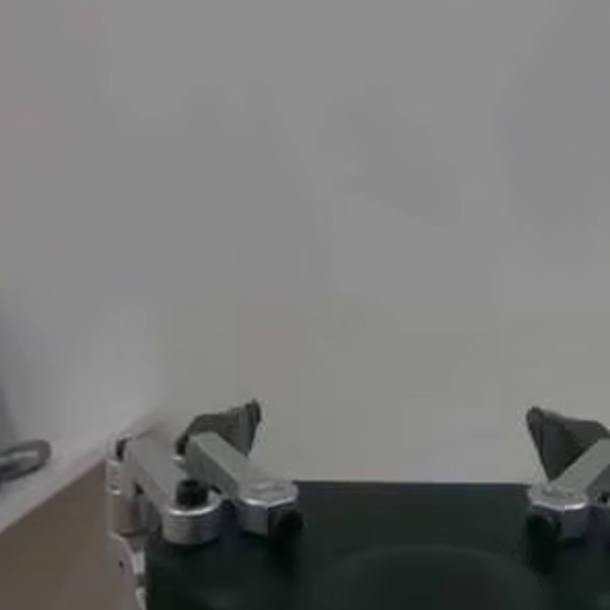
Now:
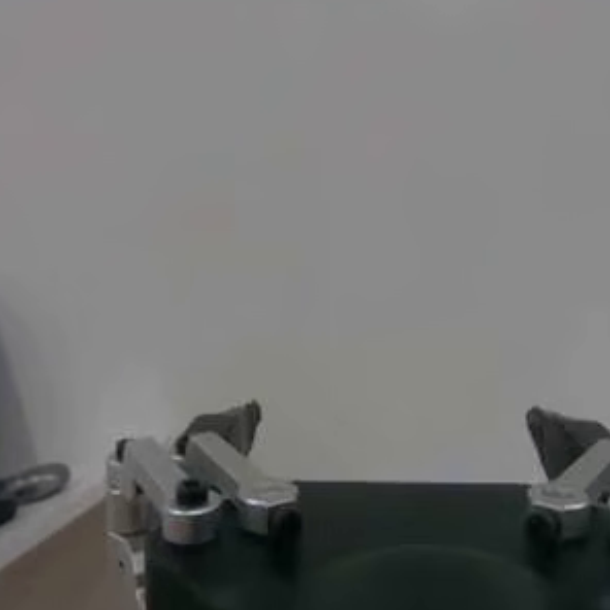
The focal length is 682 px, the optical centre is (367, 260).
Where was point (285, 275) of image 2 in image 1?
[257, 252]
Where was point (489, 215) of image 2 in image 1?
[453, 190]
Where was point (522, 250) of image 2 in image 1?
[485, 223]
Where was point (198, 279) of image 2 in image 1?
[172, 258]
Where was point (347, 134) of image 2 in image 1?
[314, 114]
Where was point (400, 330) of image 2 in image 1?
[370, 303]
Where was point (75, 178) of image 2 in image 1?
[45, 161]
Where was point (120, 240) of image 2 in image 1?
[93, 221]
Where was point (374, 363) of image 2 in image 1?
[345, 336]
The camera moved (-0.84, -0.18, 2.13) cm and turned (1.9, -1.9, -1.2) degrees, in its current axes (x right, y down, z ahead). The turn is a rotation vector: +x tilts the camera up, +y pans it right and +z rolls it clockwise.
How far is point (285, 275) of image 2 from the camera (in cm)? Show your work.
Match in image 1: (257, 252)
Lens distortion: small
With the camera's turn undone = (257, 252) rotated by (-1.9, 1.9, 1.2) degrees = (280, 273)
Parallax in x = 280 - 285 = -5 px, too small to triangulate
Estimated depth ~ 72.6 cm
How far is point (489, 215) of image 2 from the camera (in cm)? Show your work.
Match in image 1: (453, 190)
Lens distortion: small
With the camera's turn undone = (453, 190) rotated by (-1.9, 1.9, 1.2) degrees = (477, 215)
Parallax in x = 477 - 489 = -12 px
Pixels from centre = 477 - 367 = 110 px
Depth = (focal length * move right - pixels from centre * move ahead) / parallax = (682 * (-0.84) - 110 * 2.13) / (-12) = (-572.88 - 234.3) / (-12) = -807.18 / (-12) = 67.3 cm
